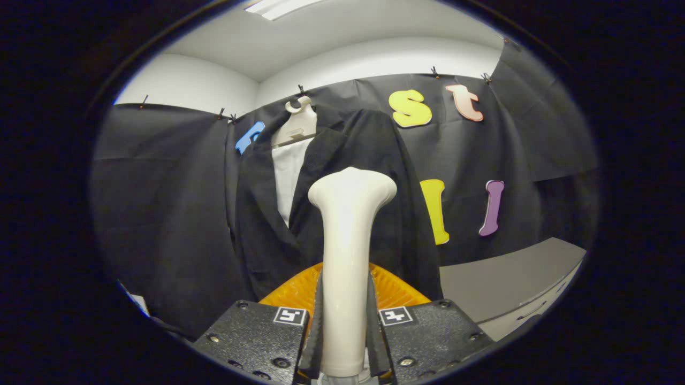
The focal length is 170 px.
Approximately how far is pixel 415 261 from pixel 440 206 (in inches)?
18.88

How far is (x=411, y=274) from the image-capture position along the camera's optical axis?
10.66 inches

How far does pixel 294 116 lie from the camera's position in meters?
0.362

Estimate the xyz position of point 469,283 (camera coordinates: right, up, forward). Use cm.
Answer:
(32.4, -27.2, 30.4)

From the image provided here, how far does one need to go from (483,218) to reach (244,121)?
1517 mm

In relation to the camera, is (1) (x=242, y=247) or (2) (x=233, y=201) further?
(2) (x=233, y=201)

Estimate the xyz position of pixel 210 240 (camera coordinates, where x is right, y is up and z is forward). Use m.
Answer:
(-0.741, -0.287, 0.670)

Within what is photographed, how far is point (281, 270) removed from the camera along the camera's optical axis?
311 millimetres

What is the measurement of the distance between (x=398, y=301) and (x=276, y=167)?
0.354m

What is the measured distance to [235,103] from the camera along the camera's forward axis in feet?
4.091

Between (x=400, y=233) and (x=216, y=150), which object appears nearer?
(x=400, y=233)

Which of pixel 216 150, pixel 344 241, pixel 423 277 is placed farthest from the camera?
pixel 216 150

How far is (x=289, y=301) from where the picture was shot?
3.05 inches

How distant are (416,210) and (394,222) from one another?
0.170ft

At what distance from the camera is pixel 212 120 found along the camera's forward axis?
0.774 meters

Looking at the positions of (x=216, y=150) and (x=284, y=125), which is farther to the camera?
(x=216, y=150)

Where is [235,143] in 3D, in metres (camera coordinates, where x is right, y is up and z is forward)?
(-0.730, 0.386, 0.903)

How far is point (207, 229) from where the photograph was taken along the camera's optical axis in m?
0.680

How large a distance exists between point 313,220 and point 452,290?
41.2cm

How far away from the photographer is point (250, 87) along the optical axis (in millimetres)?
1425

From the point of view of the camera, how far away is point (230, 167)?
0.865 meters

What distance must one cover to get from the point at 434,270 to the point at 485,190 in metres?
0.603

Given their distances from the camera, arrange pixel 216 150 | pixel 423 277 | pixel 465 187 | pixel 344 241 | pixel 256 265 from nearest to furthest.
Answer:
pixel 344 241, pixel 423 277, pixel 256 265, pixel 465 187, pixel 216 150
